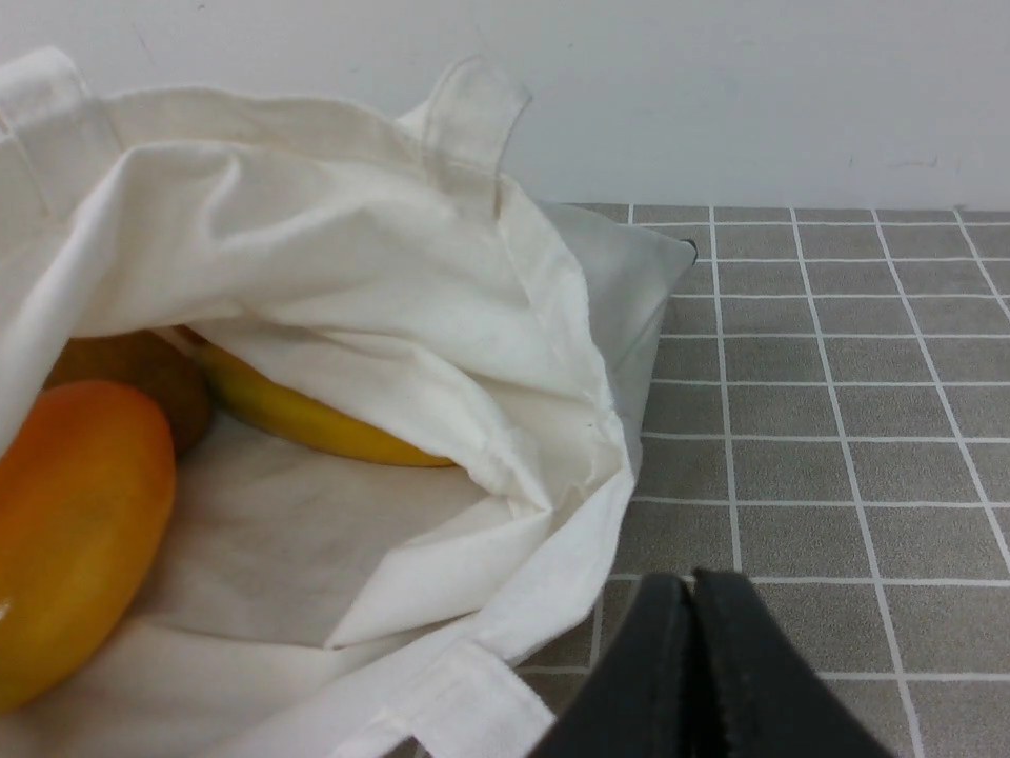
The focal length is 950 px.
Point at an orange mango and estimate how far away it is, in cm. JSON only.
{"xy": [63, 525], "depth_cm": 30.6}
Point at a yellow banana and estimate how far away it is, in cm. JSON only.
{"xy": [306, 422], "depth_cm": 39.3}
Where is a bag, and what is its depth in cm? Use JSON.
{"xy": [390, 273], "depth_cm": 34.8}
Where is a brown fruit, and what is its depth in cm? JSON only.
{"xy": [138, 367], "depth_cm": 38.9}
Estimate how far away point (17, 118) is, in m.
0.300
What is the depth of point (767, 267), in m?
0.557
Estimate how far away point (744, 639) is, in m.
0.088
